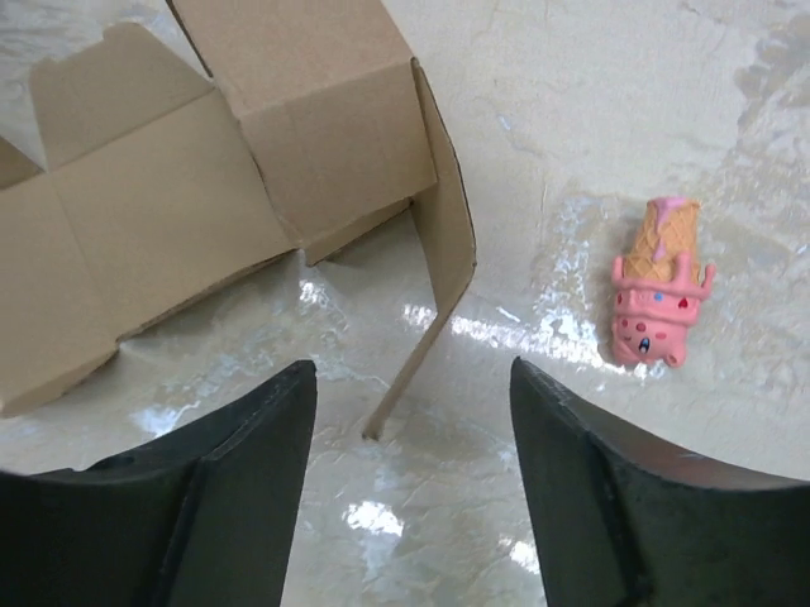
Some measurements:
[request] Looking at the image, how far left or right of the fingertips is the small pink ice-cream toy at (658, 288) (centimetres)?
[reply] 10 centimetres right
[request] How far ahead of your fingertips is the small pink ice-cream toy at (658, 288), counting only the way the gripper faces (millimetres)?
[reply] Roughly 55 millimetres
